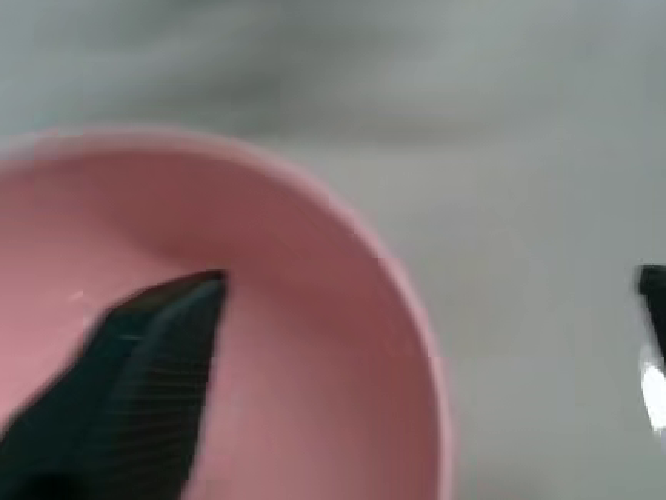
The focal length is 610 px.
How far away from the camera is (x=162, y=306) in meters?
0.080

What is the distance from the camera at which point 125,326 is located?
0.074 meters

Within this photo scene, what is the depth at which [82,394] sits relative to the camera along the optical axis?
0.212ft

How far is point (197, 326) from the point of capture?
87 mm

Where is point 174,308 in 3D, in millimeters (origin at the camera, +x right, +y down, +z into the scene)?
(-20, 8, 80)

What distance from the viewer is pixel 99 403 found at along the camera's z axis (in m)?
0.063

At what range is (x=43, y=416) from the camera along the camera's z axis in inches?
2.49

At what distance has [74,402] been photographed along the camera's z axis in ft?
0.210

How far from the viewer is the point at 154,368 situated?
0.235 ft

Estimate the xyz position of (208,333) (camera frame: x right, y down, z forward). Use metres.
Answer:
(-0.019, 0.013, 0.094)

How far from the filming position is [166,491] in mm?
75
